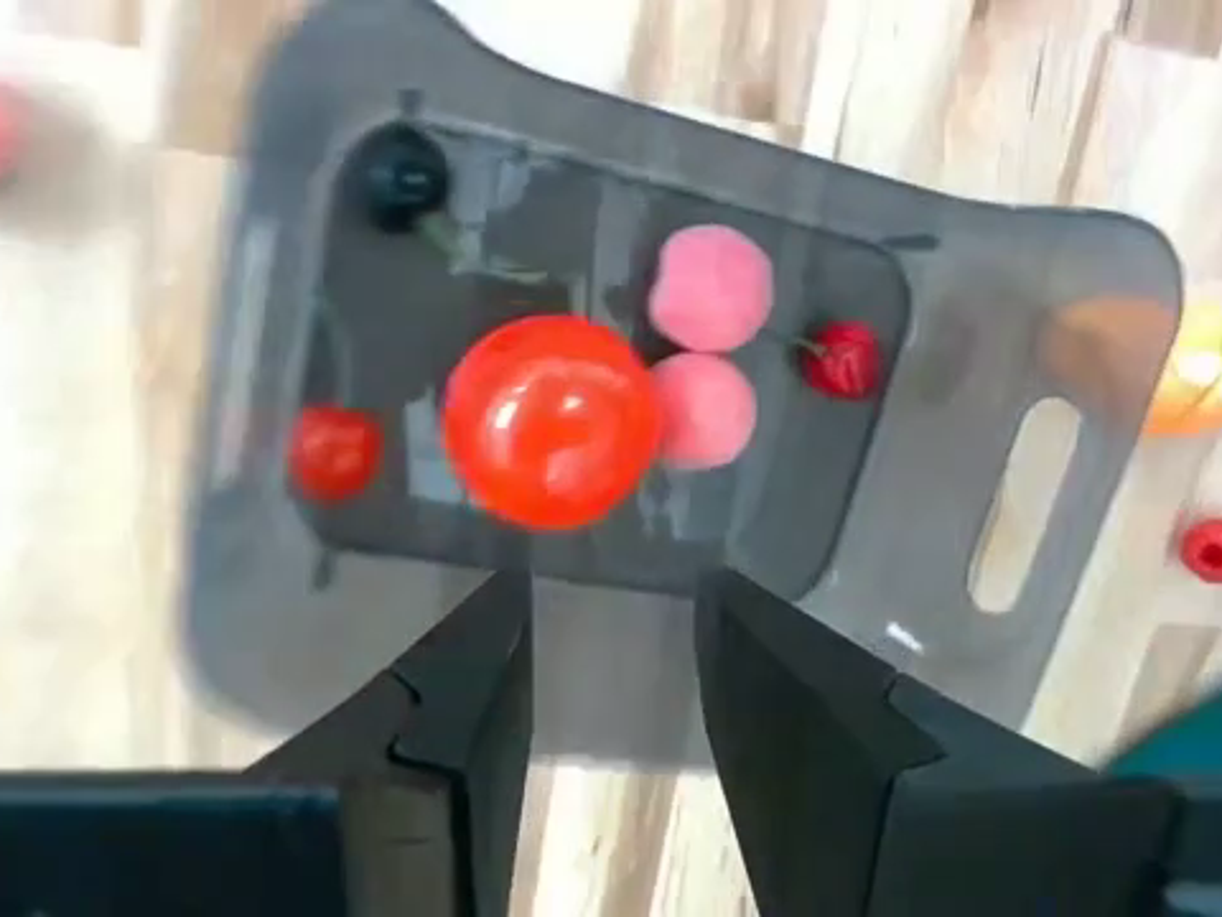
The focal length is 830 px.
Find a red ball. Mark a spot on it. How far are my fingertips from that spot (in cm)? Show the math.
Where the fingertips would meet: at (629, 610), depth: about 11.0 cm
Red ball: at (548, 424), depth: about 19.6 cm
Forward = object depth - fingertip depth = 19.6 - 11.0 = 8.6 cm
Right of the fingertips: about -1.1 cm
Down from the fingertips: about -2.9 cm
Straight-line distance = sqrt(forward^2 + right^2 + down^2) = sqrt(8.6^2 + (-1.1)^2 + (-2.9)^2) = 9.1 cm
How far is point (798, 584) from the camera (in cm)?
27.4
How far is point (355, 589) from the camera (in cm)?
24.5
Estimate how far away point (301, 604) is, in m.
0.244
